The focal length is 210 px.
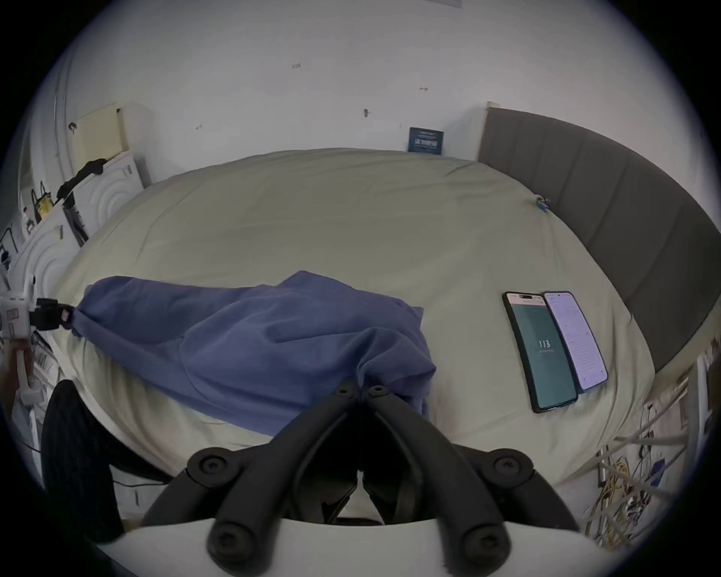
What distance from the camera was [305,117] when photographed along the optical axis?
0.81 m

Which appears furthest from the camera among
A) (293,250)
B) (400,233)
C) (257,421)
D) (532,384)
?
(400,233)

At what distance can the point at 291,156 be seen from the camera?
0.76 m

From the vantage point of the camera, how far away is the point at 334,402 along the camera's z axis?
0.08 meters

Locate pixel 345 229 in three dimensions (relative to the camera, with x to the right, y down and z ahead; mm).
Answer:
(-24, -96, 336)

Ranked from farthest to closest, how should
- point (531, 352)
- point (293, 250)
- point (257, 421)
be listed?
point (293, 250) → point (531, 352) → point (257, 421)

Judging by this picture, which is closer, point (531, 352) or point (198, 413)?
point (198, 413)

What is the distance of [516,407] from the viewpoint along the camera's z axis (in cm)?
15.5

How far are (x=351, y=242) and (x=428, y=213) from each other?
0.17 m

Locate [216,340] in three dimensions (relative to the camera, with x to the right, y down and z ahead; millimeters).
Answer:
(-126, 45, 155)

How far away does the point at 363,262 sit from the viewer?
0.28 m

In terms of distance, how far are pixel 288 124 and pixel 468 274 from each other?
3.673 feet

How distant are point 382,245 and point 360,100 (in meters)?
0.95

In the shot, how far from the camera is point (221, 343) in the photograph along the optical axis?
0.15m

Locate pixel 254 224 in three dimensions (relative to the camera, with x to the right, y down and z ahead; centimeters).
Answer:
(-19.9, -12.1, 35.5)

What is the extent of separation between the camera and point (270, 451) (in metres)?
0.05

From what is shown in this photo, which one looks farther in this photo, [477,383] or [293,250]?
[293,250]

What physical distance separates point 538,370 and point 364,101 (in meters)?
1.16

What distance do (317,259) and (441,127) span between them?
1.05m

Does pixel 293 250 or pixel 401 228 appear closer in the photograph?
pixel 293 250

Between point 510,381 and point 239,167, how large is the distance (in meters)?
1.04

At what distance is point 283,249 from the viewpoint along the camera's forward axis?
30.3 cm

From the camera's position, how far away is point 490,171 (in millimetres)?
606
